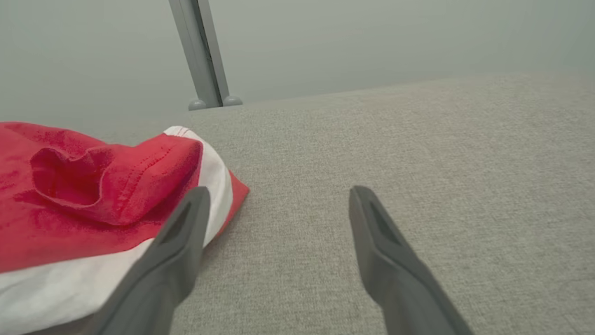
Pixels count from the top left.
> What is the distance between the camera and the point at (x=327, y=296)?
0.168 m
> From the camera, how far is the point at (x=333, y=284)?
0.172 m
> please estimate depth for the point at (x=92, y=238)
0.166 m
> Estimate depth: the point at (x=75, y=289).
0.152 m
